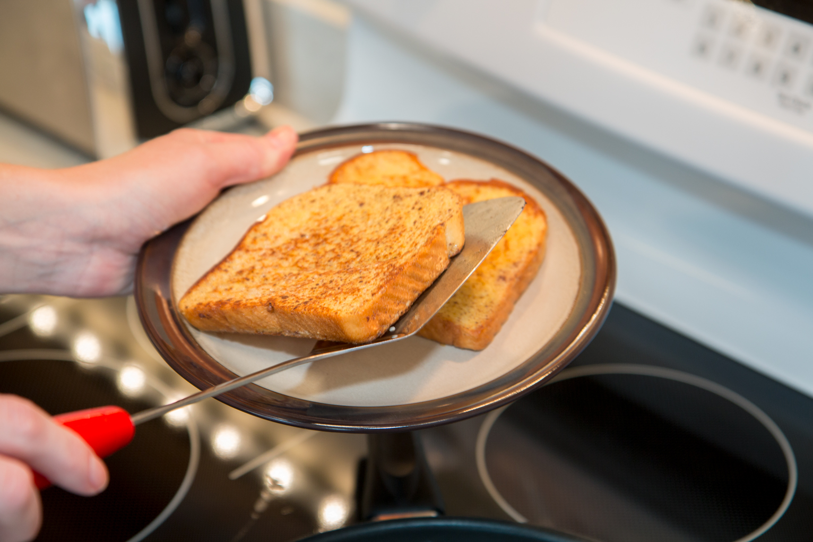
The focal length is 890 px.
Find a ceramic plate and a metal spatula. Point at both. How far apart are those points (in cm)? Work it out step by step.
Ceramic plate: pixel (409, 360), depth ≈ 37.8 cm
Metal spatula: pixel (411, 322), depth ≈ 37.0 cm
Difference in the image plane ≈ 1.7 cm
Depth difference = 37.8 − 37.0 = 0.8 cm
Distance = √(difference in the image plane² + depth difference²) = √(1.7² + 0.8²) = 1.9 cm
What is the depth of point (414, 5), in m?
0.533
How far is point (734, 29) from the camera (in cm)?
42.5
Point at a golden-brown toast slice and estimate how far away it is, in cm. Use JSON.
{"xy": [331, 265], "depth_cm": 41.2}
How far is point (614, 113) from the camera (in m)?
0.474
